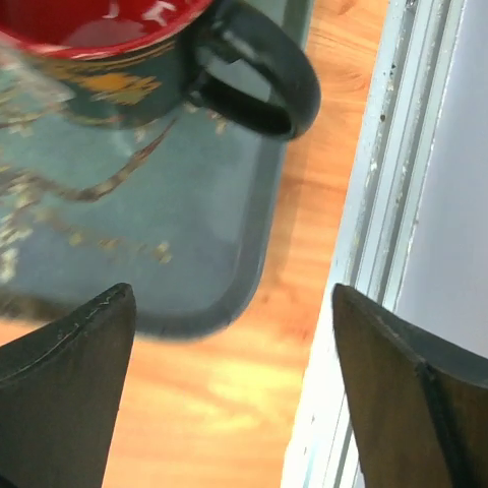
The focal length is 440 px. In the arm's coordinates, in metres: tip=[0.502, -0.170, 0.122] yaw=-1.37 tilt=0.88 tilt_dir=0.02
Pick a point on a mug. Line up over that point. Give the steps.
Mug: at (127, 50)
Going straight down, the gripper lands at: (189, 271)
Gap right in the image: about -0.029 m
Gap up in the image: about 0.073 m
Image right, in the arm's axes = (cos(yaw), sin(yaw)) = (cos(-1.37), sin(-1.37)) = (0.199, -0.980)
Image up, in the arm's axes = (-sin(yaw), cos(yaw)) = (0.980, 0.199)
Move = gap right * image right + gap up * image up = -0.029 * (0.199, -0.980) + 0.073 * (0.980, 0.199) = (0.066, 0.043) m
Goal = tip + move = (0.502, -0.170) + (0.066, 0.043) = (0.568, -0.127) m
Length of the move = sqrt(0.066^2 + 0.043^2) = 0.079 m
Lined up before the move (within 0.02 m)? 0.079 >= 0.02, so no
